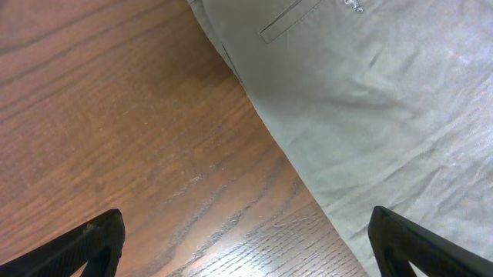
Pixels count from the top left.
<question>What 3D move, in the hand's own frame, puts the fingertips on the slit back pocket?</question>
<answer>right by 3.5 cm / up by 7.7 cm / forward by 13.9 cm</answer>
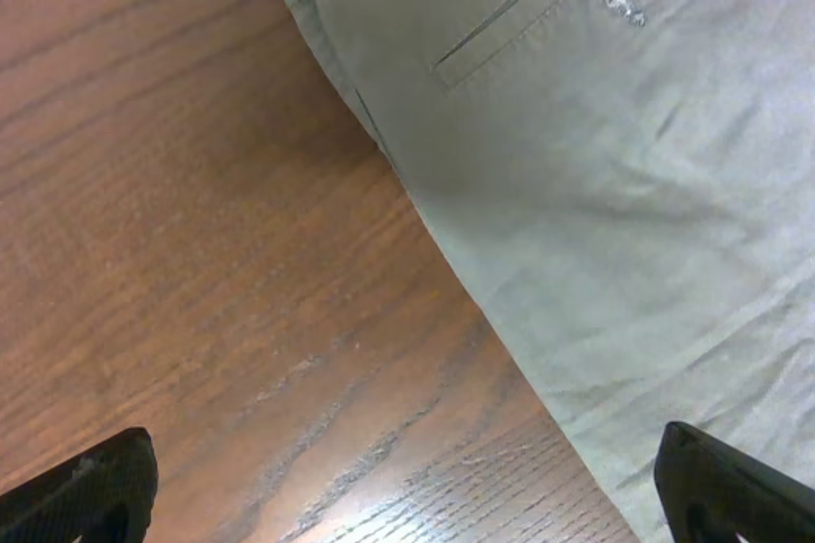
<question>What 3D move, in the hand's own frame, puts the fingertips on the slit back pocket?</question>
<answer>right by 1.9 cm / up by 6.4 cm / forward by 13.5 cm</answer>
